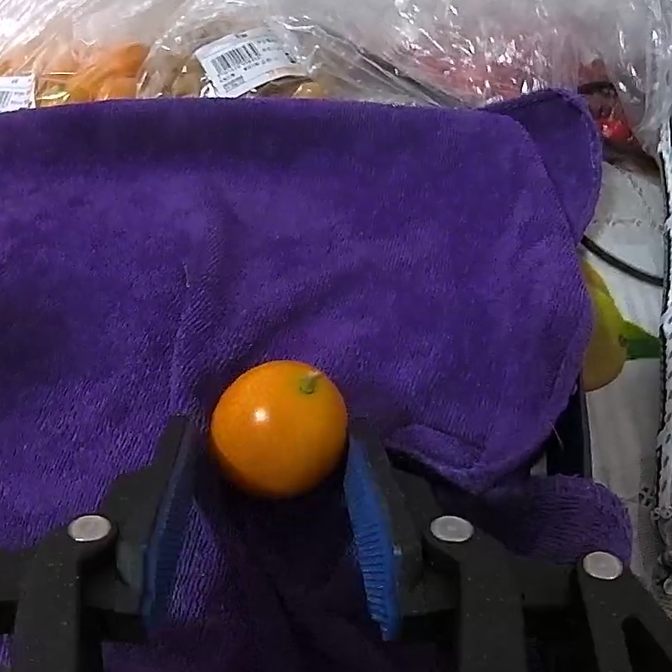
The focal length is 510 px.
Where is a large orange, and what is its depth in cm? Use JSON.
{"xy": [281, 420], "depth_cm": 10.5}
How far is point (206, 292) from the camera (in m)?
0.173
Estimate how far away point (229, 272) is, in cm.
17.9
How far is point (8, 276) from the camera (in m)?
0.195
